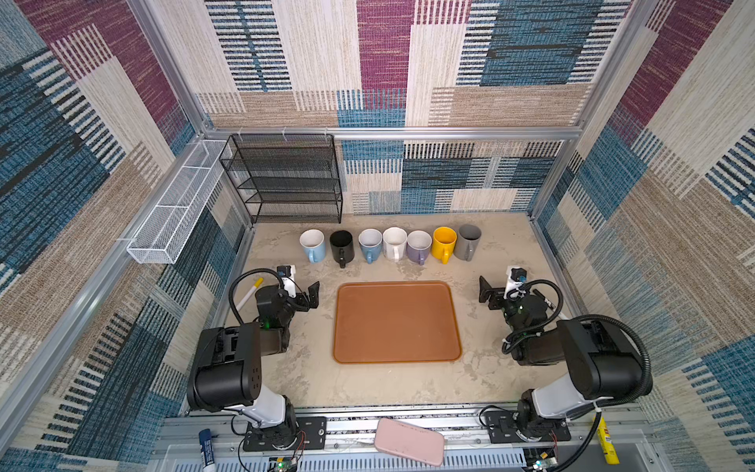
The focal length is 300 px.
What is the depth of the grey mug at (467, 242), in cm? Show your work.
Actual span ≈ 13.4 cm
Opposite edges: (462, 259), (472, 224)
Apparent span = sqrt((472 - 462)^2 + (259 - 224)^2) = 36 px
Depth = focal length * actual span / apparent span = 300 * 13.4 / 36 = 111.7 cm
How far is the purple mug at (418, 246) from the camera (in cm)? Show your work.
Actual span ≈ 11.8 cm
Opposite edges: (417, 263), (420, 230)
Apparent span = sqrt((420 - 417)^2 + (263 - 230)^2) = 33 px
Depth = focal length * actual span / apparent span = 300 * 11.8 / 33 = 107.3 cm
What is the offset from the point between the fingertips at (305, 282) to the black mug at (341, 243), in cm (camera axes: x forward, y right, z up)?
7.8, 10.6, 12.3
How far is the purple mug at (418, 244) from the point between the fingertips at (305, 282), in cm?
42.8
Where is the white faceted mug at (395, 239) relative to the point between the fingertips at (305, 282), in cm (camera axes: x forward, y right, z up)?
11.1, 29.1, 13.8
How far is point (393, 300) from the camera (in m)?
0.98
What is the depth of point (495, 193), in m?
1.20
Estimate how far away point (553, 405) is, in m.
0.59
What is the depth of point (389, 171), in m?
1.12
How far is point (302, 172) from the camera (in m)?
1.12
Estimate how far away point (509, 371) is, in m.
0.84
